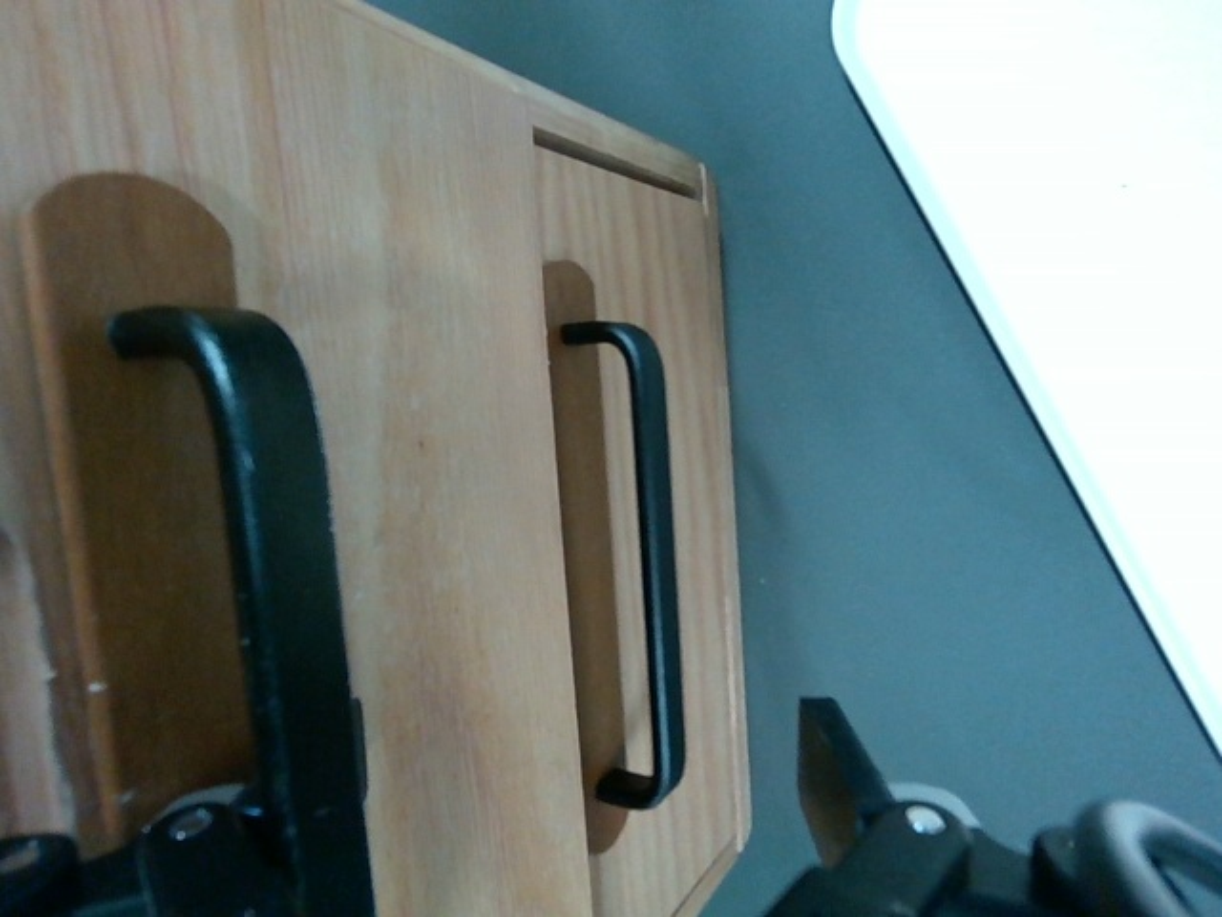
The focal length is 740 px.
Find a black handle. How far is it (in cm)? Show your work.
Pixel: (249, 367)
Edge pixels: (193, 310), (366, 840)
Size in pixels = sqrt((366 - 193)^2 + (840 - 310)^2) = 558 px
Actual size ≈ 8.7 cm
Depth = focal length * actual size / size in pixels = 740 * 8.7 / 558 = 11.5 cm
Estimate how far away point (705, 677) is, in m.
0.342
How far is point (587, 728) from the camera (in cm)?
25.7
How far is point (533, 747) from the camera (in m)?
0.221
